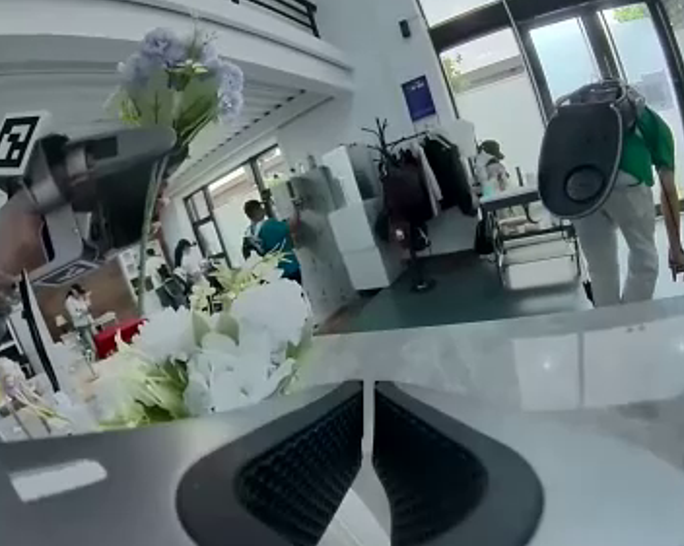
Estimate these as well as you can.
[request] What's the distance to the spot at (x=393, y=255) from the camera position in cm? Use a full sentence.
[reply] The camera's distance to the spot at (x=393, y=255) comes out to 335 centimetres.
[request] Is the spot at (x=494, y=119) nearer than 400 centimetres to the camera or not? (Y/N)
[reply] Y
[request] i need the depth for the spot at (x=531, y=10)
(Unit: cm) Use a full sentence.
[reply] The spot at (x=531, y=10) lies at roughly 196 centimetres from the camera.
